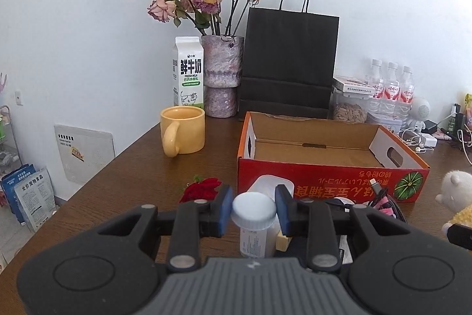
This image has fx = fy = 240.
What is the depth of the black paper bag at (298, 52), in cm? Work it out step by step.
Actual span: about 24.9 cm
Edges: (244, 46), (335, 56)
Span in pixels = sqrt((335 - 244)^2 + (56 - 46)^2) = 92 px
Distance from the camera = focal length * actual span / span in pixels = 240 * 24.9 / 92 = 65.0 cm
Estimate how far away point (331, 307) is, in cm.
4.2
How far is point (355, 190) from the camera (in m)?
0.35
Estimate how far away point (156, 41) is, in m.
0.76
